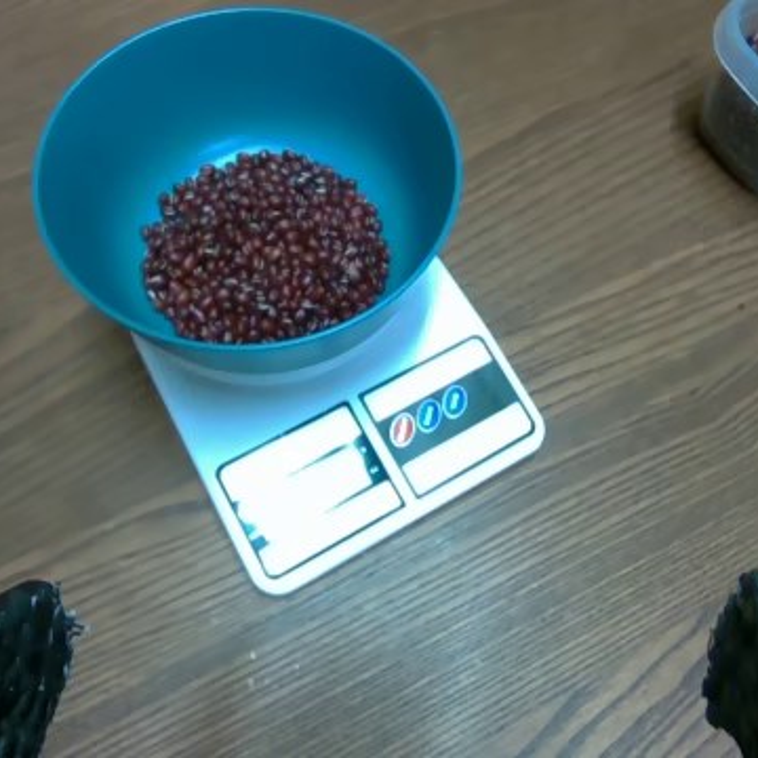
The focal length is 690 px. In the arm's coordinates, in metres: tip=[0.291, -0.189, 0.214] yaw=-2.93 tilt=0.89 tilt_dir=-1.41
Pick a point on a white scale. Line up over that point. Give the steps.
White scale: at (358, 451)
Spot straight below the gripper: (365, 668)
Offset right in the picture ≈ -0.006 m
Offset up in the picture ≈ 0.091 m
Picture right, in the arm's axes = (cos(yaw), sin(yaw)) = (cos(-2.93), sin(-2.93)) = (-0.978, -0.210)
Picture up, in the arm's axes = (-sin(yaw), cos(yaw)) = (0.210, -0.978)
Move = offset right × picture right + offset up × picture up = -0.006 × (-0.978, -0.210) + 0.091 × (0.210, -0.978) = (0.025, -0.088) m
Target = tip + move = (0.291, -0.189) + (0.025, -0.088) = (0.316, -0.277) m
Length of the move = √(0.025² + (-0.088)²) = 0.091 m
Lined up before moving (within 0.02 m)? 0.091 ≥ 0.02, so no
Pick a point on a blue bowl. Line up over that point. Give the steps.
Blue bowl: at (390, 127)
Spot straight below the gripper: (365, 668)
Offset right in the picture ≈ 0.004 m
Offset up in the picture ≈ 0.233 m
Picture right, in the arm's axes = (cos(yaw), sin(yaw)) = (cos(-2.93), sin(-2.93)) = (-0.978, -0.210)
Picture up, in the arm's axes = (-sin(yaw), cos(yaw)) = (0.210, -0.978)
Move = offset right × picture right + offset up × picture up = 0.004 × (-0.978, -0.210) + 0.233 × (0.210, -0.978) = (0.045, -0.229) m
Target = tip + move = (0.291, -0.189) + (0.045, -0.229) = (0.336, -0.418) m
Length of the move = √(0.045² + (-0.229)²) = 0.233 m
Lined up before moving (within 0.02 m)? 0.233 ≥ 0.02, so no
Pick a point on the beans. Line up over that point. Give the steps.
Beans: at (264, 243)
Spot straight below the gripper: (365, 668)
Offset right in the picture ≈ -0.053 m
Offset up in the picture ≈ 0.178 m
Picture right, in the arm's axes = (cos(yaw), sin(yaw)) = (cos(-2.93), sin(-2.93)) = (-0.978, -0.210)
Picture up, in the arm's axes = (-sin(yaw), cos(yaw)) = (0.210, -0.978)
Move = offset right × picture right + offset up × picture up = -0.053 × (-0.978, -0.210) + 0.178 × (0.210, -0.978) = (0.089, -0.163) m
Target = tip + move = (0.291, -0.189) + (0.089, -0.163) = (0.380, -0.352) m
Length of the move = √(0.089² + (-0.163)²) = 0.186 m
Lined up before moving (within 0.02 m)? 0.186 ≥ 0.02, so no
